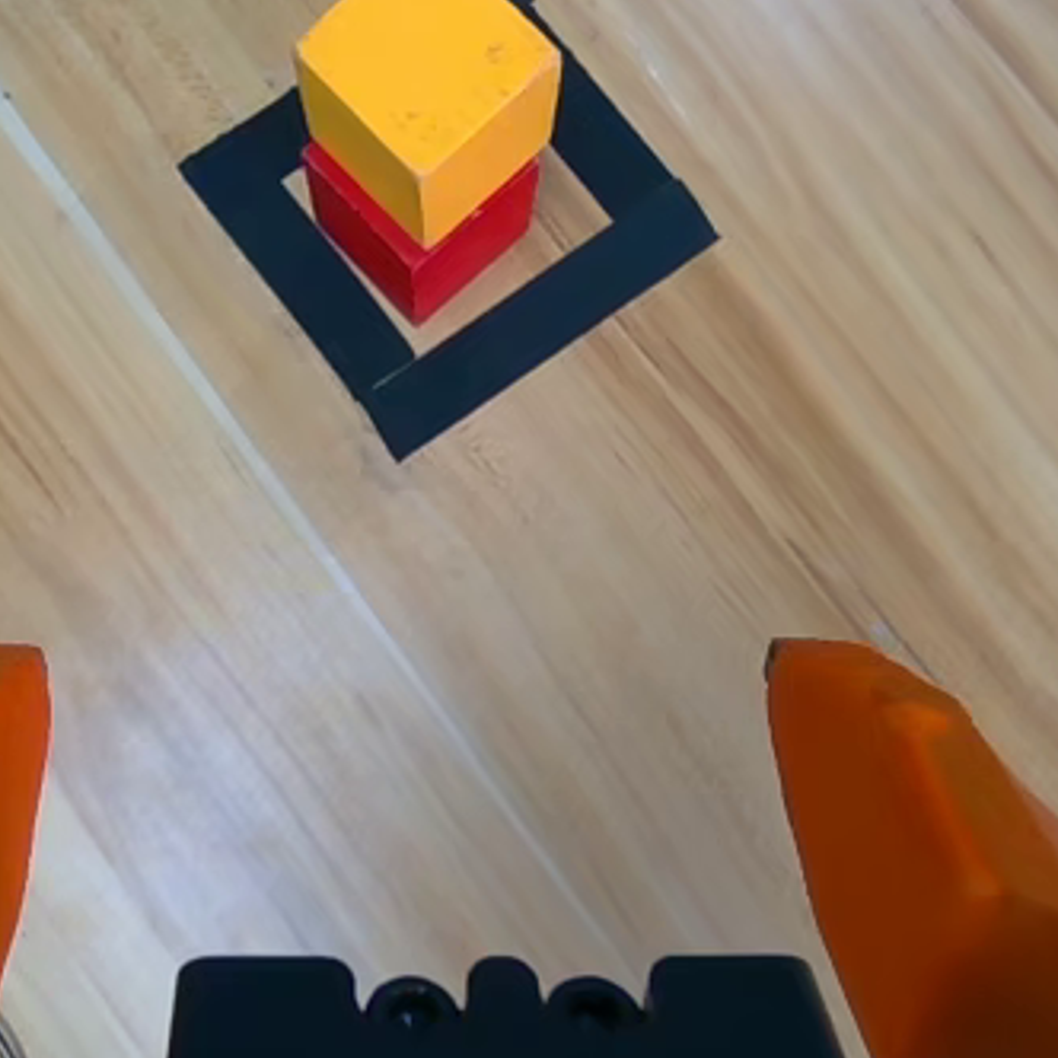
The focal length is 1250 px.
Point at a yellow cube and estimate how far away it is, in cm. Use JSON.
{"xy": [428, 81], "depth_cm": 25.0}
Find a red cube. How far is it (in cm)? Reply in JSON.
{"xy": [419, 278], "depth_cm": 29.9}
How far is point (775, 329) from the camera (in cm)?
32.0
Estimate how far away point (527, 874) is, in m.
0.310
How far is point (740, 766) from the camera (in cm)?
30.9
